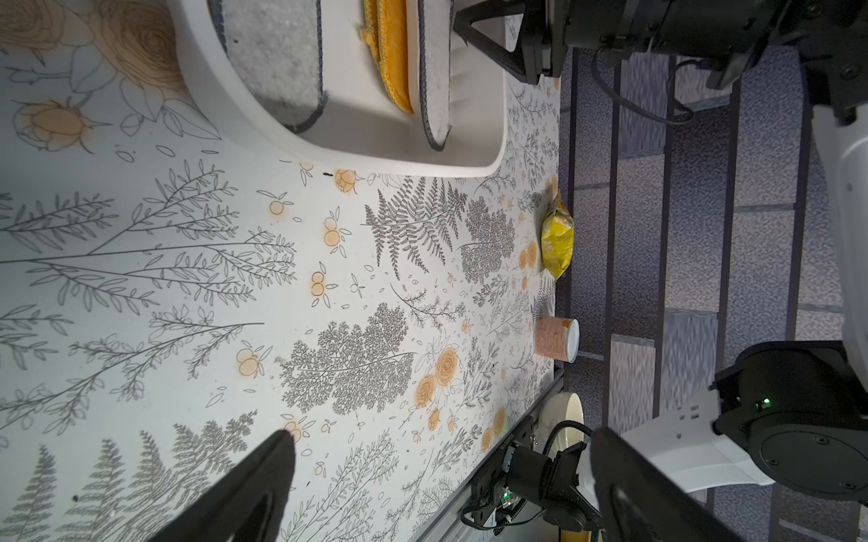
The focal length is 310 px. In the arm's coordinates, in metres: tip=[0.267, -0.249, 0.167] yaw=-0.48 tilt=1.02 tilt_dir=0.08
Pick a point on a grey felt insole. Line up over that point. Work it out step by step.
Grey felt insole: at (272, 30)
Spot straight below the gripper: (240, 359)
Error right in the image ≈ 0.010 m
Error up in the image ≈ 0.181 m
Image right, in the arm's axes = (cos(yaw), sin(yaw)) = (cos(-0.48), sin(-0.48)) = (0.887, -0.462)
Image up, in the arm's axes = (-sin(yaw), cos(yaw)) = (0.462, 0.887)
Move = error right × image right + error up × image up = 0.010 × (0.887, -0.462) + 0.181 × (0.462, 0.887) = (0.092, 0.156) m
Target = tip + move = (0.267, -0.249) + (0.092, 0.156) = (0.359, -0.093) m
Length of the move = √(0.092² + 0.156²) = 0.181 m
Lined up before moving (within 0.02 m)? 0.181 ≥ 0.02, so no
